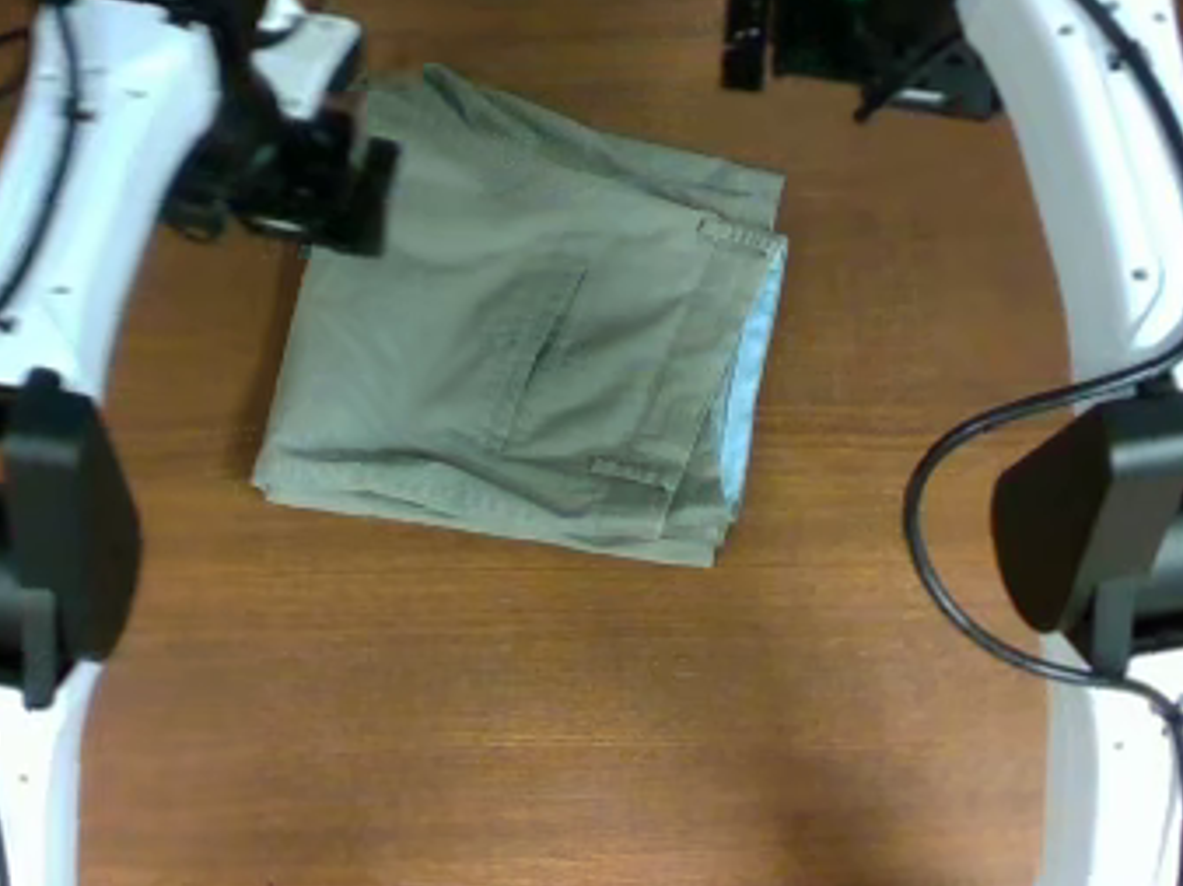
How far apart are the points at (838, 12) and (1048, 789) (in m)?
0.362
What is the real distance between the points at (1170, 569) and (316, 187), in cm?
43.7
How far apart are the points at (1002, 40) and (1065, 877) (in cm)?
34.0
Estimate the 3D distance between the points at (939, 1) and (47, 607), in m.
0.436
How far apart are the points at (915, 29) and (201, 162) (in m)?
0.336
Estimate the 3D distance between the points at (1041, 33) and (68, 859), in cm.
50.0
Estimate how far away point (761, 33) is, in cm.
78.0
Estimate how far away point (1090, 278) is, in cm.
56.1
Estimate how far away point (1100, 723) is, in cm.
60.4
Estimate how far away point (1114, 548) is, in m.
0.545
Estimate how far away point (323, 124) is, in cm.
81.7
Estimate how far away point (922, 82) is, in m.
0.766
